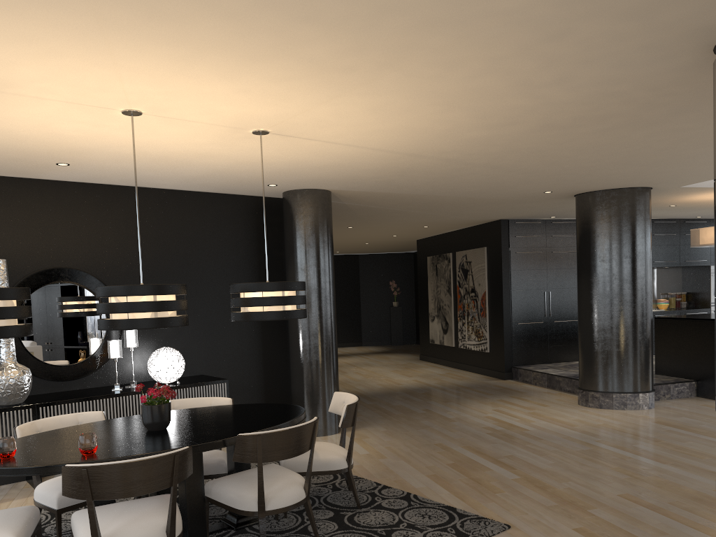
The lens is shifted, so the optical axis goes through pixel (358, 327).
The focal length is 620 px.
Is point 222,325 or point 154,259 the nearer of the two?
point 154,259

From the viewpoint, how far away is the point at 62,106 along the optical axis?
3.61 metres

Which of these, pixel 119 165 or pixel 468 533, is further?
pixel 119 165

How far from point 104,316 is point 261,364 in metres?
1.84

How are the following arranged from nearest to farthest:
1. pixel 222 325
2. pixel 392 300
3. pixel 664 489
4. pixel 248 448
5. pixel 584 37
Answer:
pixel 584 37 → pixel 248 448 → pixel 664 489 → pixel 222 325 → pixel 392 300

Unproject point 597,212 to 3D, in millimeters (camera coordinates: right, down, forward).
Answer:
(2981, -1437, 7685)

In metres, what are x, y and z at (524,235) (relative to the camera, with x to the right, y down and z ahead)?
(2.83, -1.56, 10.52)

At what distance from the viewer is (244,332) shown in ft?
22.9

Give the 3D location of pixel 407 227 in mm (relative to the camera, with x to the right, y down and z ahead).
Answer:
(909, -1819, 11223)

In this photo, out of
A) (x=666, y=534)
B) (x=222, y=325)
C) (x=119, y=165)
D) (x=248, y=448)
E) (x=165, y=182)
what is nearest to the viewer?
(x=248, y=448)

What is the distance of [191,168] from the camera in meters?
5.47

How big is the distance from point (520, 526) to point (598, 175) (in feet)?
13.7

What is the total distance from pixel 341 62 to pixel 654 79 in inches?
72.4

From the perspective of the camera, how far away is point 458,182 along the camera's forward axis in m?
6.72

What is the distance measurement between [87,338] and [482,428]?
4.26m

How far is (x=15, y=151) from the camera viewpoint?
15.1 ft

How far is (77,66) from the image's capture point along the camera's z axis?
302cm

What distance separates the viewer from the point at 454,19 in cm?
266

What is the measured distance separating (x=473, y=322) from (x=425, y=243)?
2.74m

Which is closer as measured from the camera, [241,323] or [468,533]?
[468,533]

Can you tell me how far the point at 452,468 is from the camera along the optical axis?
215 inches

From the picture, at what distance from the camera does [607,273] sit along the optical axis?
767 centimetres

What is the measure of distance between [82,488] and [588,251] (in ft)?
21.8
